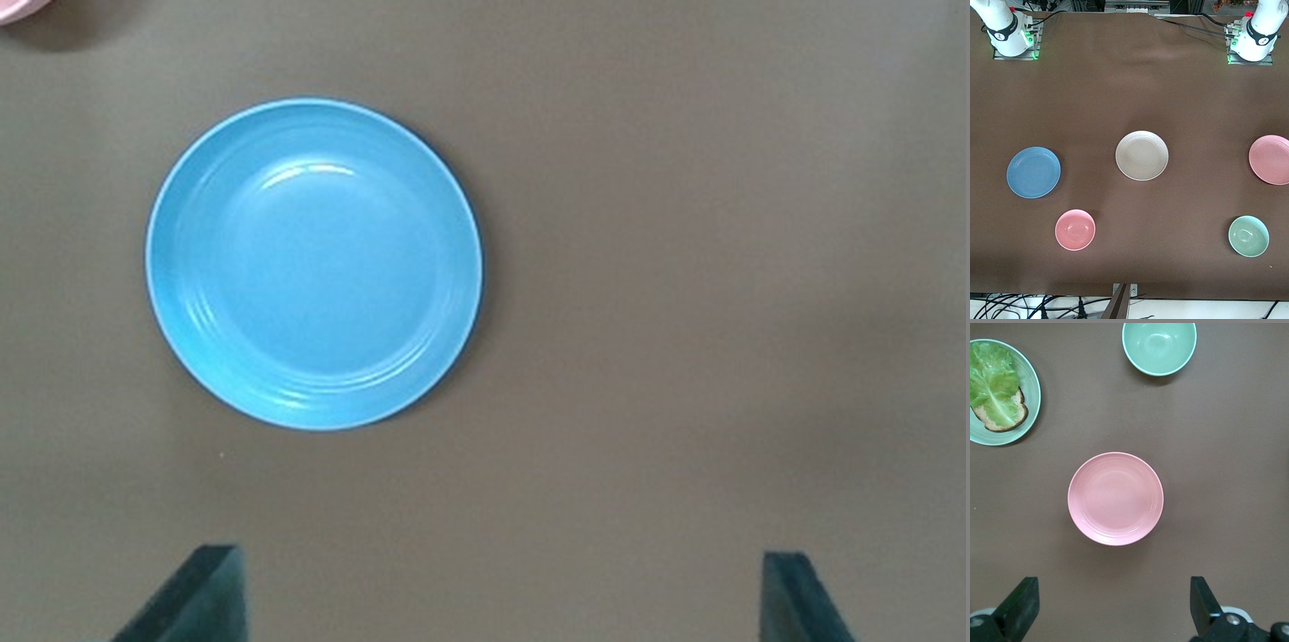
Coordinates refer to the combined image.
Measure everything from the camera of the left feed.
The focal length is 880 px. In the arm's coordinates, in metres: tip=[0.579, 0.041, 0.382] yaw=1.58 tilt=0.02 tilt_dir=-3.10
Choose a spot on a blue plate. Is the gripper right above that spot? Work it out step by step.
Blue plate: at (314, 265)
Going straight down, the gripper lands at: (546, 292)
Offset right in the picture ≈ -0.141 m
Offset up in the picture ≈ 0.017 m
Picture right, in the arm's axes = (cos(yaw), sin(yaw)) = (cos(1.58), sin(1.58)) = (-0.009, 1.000)
Picture up, in the arm's axes = (-sin(yaw), cos(yaw)) = (-1.000, -0.009)
Move = offset right × picture right + offset up × picture up = -0.141 × (-0.009, 1.000) + 0.017 × (-1.000, -0.009) = (-0.016, -0.141) m
Target = tip + move = (0.579, 0.041) + (-0.016, -0.141) = (0.563, -0.100) m
Distance to move = √((-0.016)² + (-0.141)²) = 0.142 m
Lined up (within 0.02 m)? 0.142 ≥ 0.02, so no
